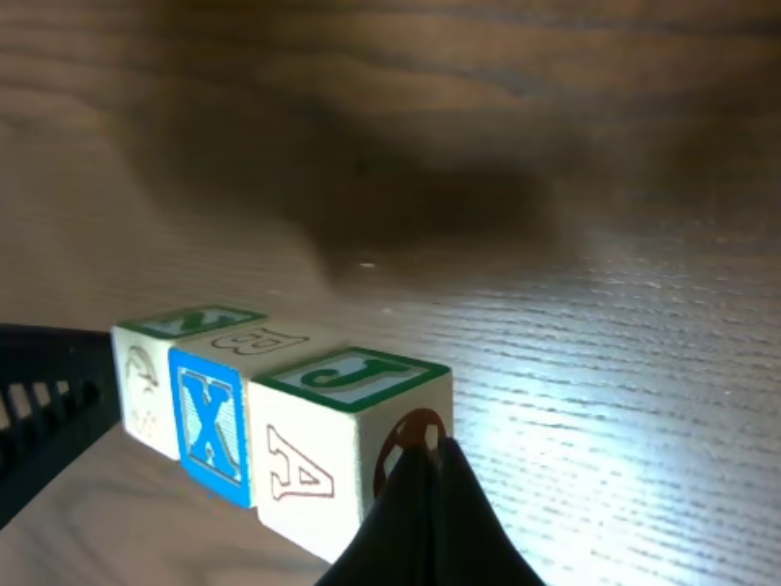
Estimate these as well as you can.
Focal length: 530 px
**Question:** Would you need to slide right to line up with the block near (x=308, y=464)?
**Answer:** No

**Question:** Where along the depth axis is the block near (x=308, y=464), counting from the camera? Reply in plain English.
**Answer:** The distance between the lens and the block near (x=308, y=464) is 9.5 cm.

